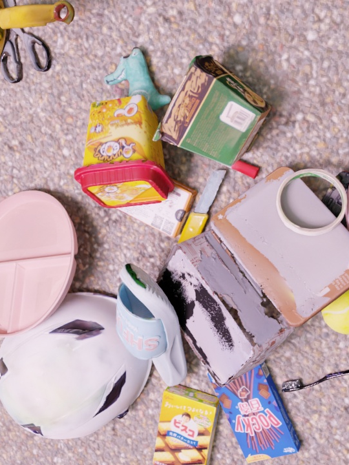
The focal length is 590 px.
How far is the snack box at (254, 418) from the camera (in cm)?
88.5
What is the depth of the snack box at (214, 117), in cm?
75.6
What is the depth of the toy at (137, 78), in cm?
82.8
